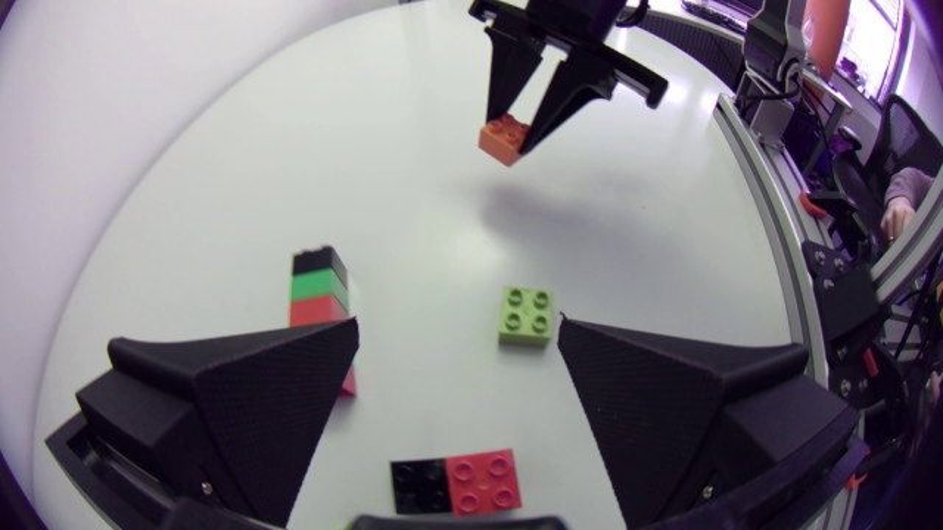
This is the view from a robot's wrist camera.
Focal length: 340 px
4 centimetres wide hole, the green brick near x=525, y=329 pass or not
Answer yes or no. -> Yes
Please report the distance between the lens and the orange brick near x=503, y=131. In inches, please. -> Depth: 9.2 inches.
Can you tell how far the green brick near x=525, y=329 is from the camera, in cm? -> About 18.7 centimetres.
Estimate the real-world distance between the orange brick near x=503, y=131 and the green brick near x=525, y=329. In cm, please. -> About 13.9 centimetres.
